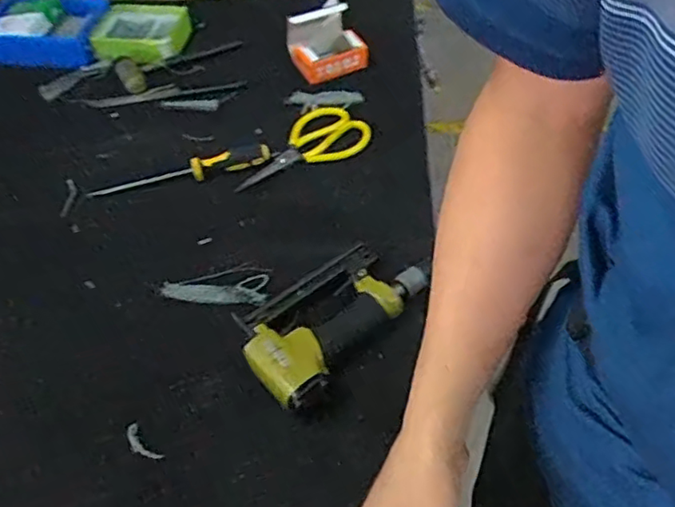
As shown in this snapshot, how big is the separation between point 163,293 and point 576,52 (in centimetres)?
51.5

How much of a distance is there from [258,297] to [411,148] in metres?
0.343

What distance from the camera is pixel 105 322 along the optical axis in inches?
26.43

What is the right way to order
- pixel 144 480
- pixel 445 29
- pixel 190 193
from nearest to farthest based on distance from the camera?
pixel 144 480, pixel 190 193, pixel 445 29

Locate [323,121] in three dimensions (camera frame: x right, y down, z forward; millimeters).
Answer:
(-21, -193, 886)

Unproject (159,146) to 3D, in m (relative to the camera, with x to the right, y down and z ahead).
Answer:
(-0.277, -0.166, 0.941)

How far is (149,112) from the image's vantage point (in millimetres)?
937

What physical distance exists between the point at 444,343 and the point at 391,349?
0.220 meters

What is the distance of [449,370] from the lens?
0.420 metres

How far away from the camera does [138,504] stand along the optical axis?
0.567 m

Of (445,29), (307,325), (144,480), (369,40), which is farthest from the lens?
(445,29)

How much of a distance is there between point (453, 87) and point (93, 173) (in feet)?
2.424

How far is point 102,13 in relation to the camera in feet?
3.374

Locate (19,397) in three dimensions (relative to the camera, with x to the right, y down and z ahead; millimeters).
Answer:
(-311, 141, 592)

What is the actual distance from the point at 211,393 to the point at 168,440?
60 mm

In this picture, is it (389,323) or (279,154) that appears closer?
(389,323)

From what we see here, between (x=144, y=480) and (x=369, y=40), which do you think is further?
(x=369, y=40)

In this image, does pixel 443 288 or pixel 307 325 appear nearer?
pixel 443 288

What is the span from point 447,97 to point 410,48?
0.711 ft

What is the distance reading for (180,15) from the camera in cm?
108.2

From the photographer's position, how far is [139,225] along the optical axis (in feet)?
2.559

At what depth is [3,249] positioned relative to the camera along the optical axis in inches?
28.31

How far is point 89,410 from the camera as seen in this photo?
600mm
